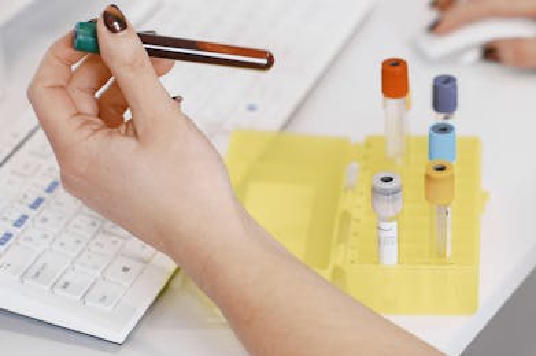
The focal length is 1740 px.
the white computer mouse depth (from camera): 1.38 metres
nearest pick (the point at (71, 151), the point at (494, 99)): the point at (71, 151)
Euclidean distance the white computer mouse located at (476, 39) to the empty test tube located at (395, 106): 0.16 metres
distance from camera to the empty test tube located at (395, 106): 1.24 metres
